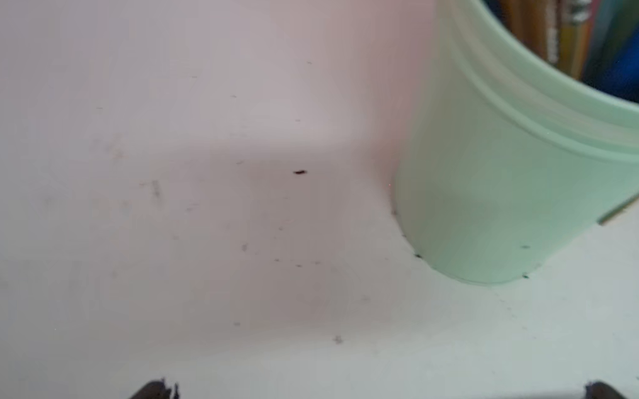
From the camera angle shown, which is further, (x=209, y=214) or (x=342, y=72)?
(x=342, y=72)

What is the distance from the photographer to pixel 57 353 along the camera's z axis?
231mm

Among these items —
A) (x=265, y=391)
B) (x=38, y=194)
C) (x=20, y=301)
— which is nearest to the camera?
(x=265, y=391)

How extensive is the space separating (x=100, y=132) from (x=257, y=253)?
126mm

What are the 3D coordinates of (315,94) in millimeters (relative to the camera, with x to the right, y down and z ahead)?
(-1, -68, 287)

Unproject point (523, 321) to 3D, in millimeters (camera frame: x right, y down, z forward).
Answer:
(112, 62, 224)

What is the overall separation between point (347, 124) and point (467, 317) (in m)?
0.13

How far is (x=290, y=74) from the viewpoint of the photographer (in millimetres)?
294

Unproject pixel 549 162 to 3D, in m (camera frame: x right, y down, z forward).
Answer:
(0.073, -0.011, 0.125)

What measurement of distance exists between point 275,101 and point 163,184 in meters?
0.08

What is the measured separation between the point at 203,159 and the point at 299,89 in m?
0.08

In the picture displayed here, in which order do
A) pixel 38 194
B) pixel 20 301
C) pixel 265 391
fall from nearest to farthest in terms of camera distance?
1. pixel 265 391
2. pixel 20 301
3. pixel 38 194

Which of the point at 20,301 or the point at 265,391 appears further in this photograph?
the point at 20,301

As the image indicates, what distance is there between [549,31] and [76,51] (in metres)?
0.30

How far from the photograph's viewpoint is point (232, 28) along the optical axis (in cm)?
31.1

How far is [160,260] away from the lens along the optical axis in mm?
246

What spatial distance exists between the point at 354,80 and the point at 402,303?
5.71 inches

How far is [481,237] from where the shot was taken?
185mm

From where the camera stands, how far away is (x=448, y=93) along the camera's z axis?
0.14 meters

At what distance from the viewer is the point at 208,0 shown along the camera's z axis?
0.32 m

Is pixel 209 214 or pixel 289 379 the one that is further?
pixel 209 214

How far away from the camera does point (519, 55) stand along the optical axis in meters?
0.10

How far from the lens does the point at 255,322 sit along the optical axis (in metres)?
0.23
